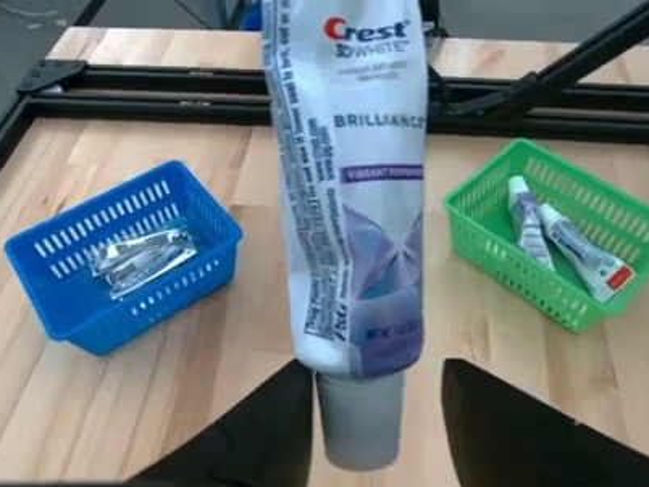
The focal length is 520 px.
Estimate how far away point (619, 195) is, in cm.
41.4
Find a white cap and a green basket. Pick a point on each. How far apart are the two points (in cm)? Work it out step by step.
White cap: pixel (359, 402), depth ≈ 9.6 cm
Green basket: pixel (617, 220), depth ≈ 42.5 cm
Difference across the image ≈ 24.1 cm
Depth difference = 42.5 − 9.6 = 32.9 cm
Distance = √(difference across the image² + depth difference²) = √(24.1² + 32.9²) = 40.8 cm
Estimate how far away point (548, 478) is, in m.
0.06
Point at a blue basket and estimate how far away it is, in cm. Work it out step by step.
Position in the image: (94, 321)
Edges: (35, 307), (224, 212)
Size in pixels = √((224 − 35)² + (307 − 212)²) = 212 px
True size ≈ 15.2 cm
Distance from the camera = focal length × true size ÷ size in pixels = 520 × 15.2 ÷ 212 = 37.3 cm
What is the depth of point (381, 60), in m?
0.08
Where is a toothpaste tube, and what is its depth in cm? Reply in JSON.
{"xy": [346, 50], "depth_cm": 8.2}
